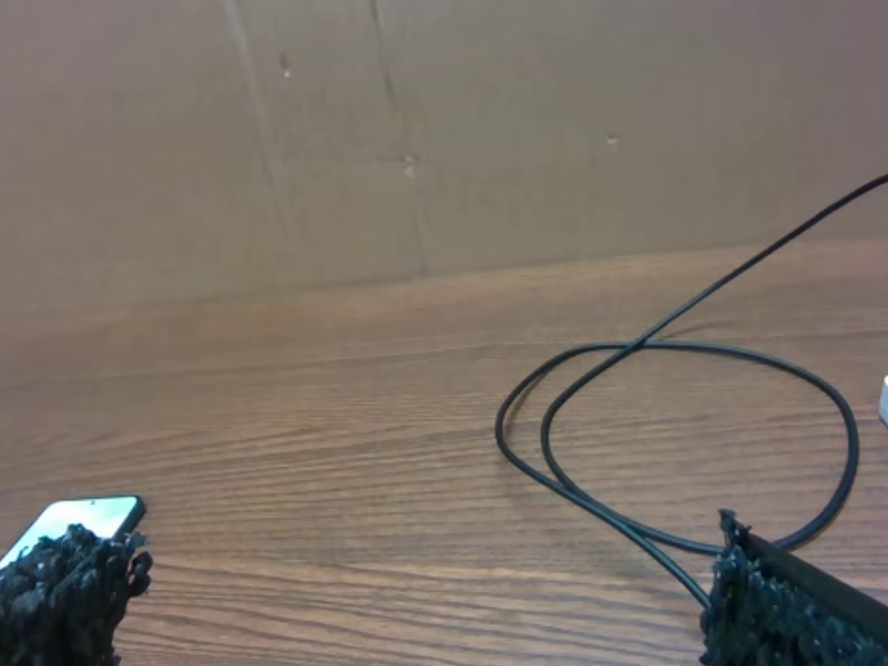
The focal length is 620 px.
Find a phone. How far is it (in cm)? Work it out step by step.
Position in the image: (111, 515)
Opposite edges: (17, 539), (141, 503)
Span in the image = sqrt((141 - 17)^2 + (539 - 503)^2) = 129 px
True span ≈ 8.2 cm
Depth = focal length * true span / span in the image = 620 * 8.2 / 129 = 39.4 cm
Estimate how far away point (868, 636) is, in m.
0.065
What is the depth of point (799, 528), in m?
0.290
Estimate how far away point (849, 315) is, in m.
0.432
